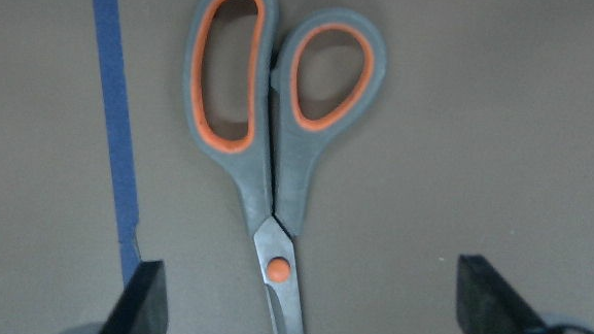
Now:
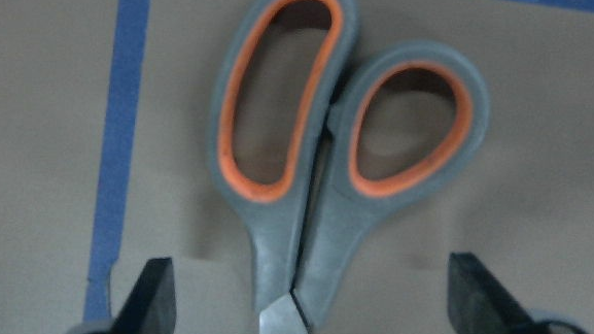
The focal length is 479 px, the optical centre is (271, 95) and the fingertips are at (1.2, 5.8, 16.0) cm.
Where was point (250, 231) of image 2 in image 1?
[232, 176]
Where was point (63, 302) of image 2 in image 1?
[103, 263]
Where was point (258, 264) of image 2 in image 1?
[244, 199]
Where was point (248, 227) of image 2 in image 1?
[230, 173]
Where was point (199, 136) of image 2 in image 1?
[179, 114]
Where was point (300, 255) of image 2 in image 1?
[274, 184]
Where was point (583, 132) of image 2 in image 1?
[456, 51]
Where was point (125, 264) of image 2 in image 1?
[145, 223]
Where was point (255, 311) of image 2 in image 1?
[250, 236]
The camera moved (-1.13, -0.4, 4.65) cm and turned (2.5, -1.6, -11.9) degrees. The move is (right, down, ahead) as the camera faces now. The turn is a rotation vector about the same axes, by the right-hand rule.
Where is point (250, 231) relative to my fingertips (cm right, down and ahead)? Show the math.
Match in image 1: (232, 176)
Lens distortion: small
Corrected for the turn = (232, 176) rotated by (-2.5, 1.6, 11.9) degrees = (227, 189)
Shift in y = 189 - 231 = -42 px
Pixels from centre = 189 - 95 = 94 px
Depth = (focal length * move down - pixels from centre * move ahead) / shift = (479 * (-0.4) - 94 * 4.65) / (-42) = (-191.6 - 437.1) / (-42) = -628.7 / (-42) = 15.0 cm
Right of the camera = (x - centre x) * depth / focal length = (250 - 271) * 15.0 / 479 = -0.7 cm
Down from the camera = (y - centre y) * depth / focal length = (231 - 95) * 15.0 / 479 = 4.3 cm
Offset = (right, down, depth) - fingertips = (-0.7, 4.3, 15.0) - (1.2, 5.8, 16.0) = (-1.9, -1.5, -1.0) cm
Between the fingers? maybe
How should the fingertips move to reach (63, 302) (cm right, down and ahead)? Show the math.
Match in image 1: (103, 263)
Lens distortion: small
Corrected for the turn = (103, 263) rotated by (-2.5, 1.6, 11.9) degrees = (82, 247)
Shift in y = 247 - 302 = -55 px
Pixels from centre = 247 - 95 = 152 px
Depth = (focal length * move down - pixels from centre * move ahead) / shift = (479 * (-0.4) - 152 * 4.65) / (-55) = (-191.6 - 706.8) / (-55) = -898.4 / (-55) = 16.3 cm
Right of the camera = (x - centre x) * depth / focal length = (63 - 271) * 16.3 / 479 = -7.1 cm
Down from the camera = (y - centre y) * depth / focal length = (302 - 95) * 16.3 / 479 = 7.0 cm
Offset = (right, down, depth) - fingertips = (-7.1, 7.0, 16.3) - (1.2, 5.8, 16.0) = (-8.3, 1.2, 0.3) cm
Between the fingers? no
